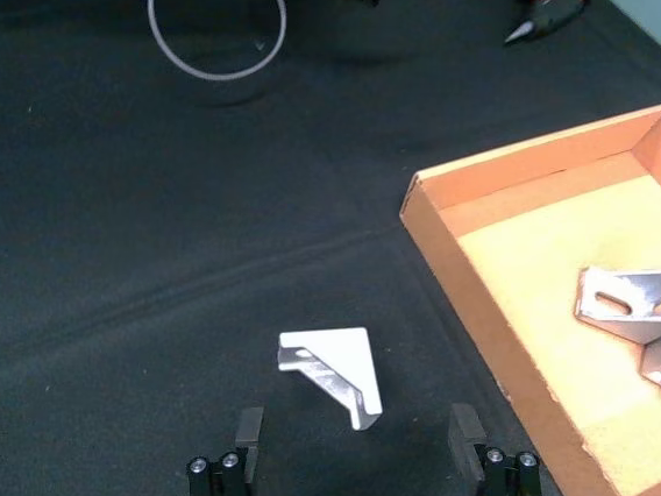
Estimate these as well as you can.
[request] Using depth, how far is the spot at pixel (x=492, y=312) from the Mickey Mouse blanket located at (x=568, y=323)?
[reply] Not in view
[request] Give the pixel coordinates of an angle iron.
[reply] (x=332, y=365)
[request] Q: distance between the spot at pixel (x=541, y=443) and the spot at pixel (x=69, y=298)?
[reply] 24.6 centimeters
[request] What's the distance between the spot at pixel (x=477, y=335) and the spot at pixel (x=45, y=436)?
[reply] 21.3 centimeters
